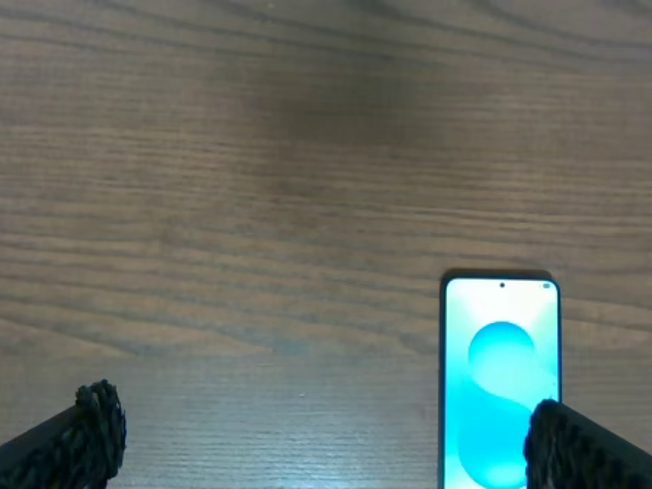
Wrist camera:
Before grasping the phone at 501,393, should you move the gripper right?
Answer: Yes.
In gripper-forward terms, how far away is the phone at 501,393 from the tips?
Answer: About 15.2 cm.
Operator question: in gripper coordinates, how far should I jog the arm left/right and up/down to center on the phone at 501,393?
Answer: 10.8 cm right and 12.5 cm down.
